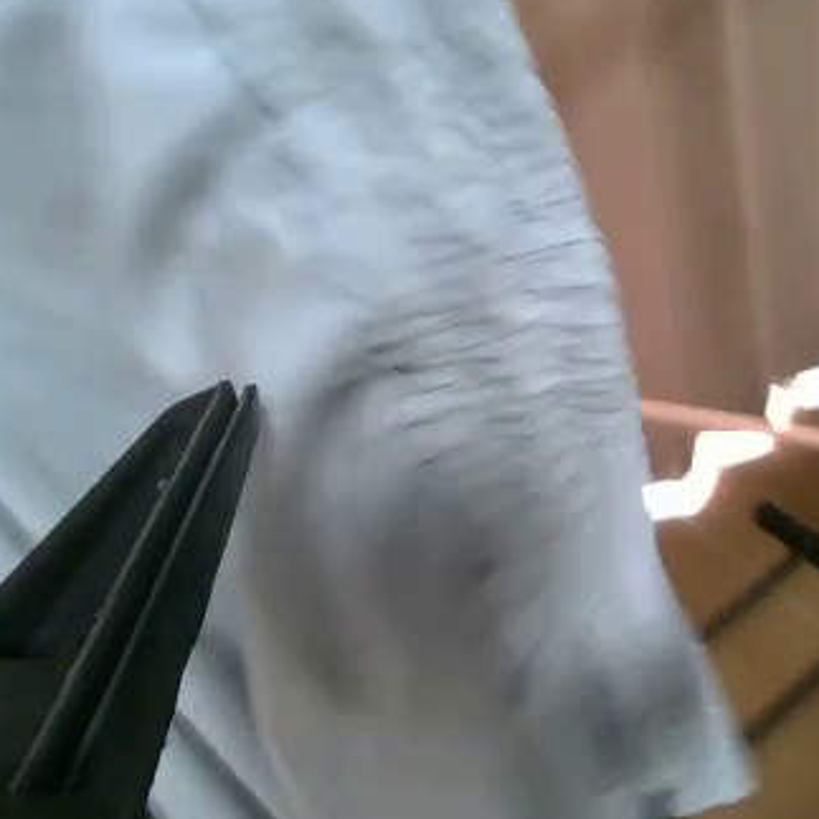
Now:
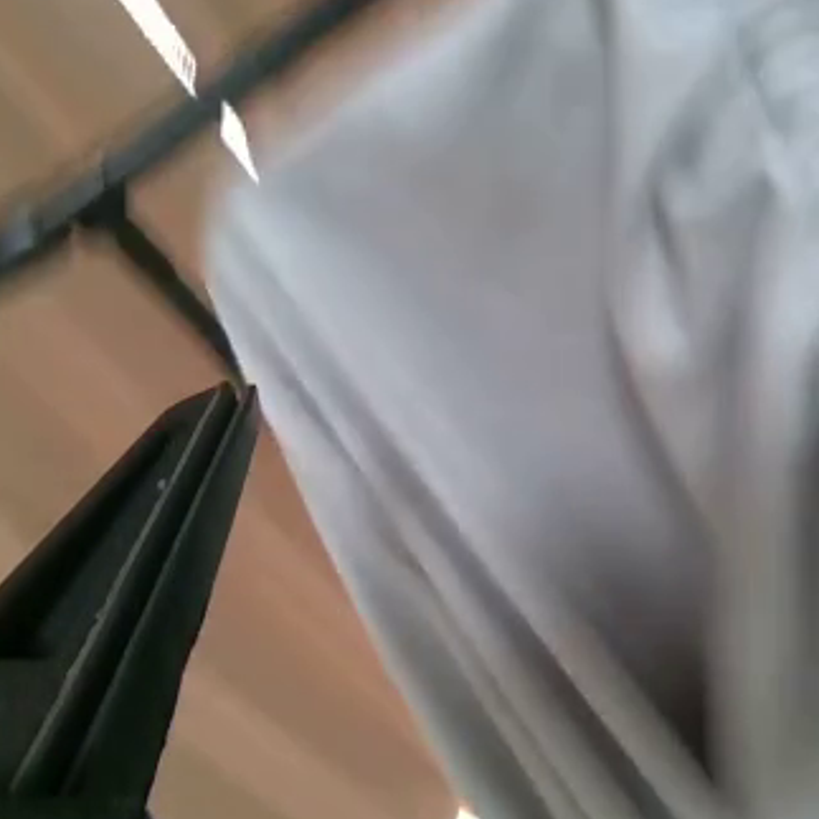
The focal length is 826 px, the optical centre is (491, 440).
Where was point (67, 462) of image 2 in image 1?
out of view
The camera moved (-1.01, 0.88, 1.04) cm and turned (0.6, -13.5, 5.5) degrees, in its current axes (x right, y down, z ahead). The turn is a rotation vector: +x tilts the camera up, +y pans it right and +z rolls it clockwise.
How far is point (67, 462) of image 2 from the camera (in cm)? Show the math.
Same point in image 1: out of view, so can't triangulate
Depth ~ 77.2 cm
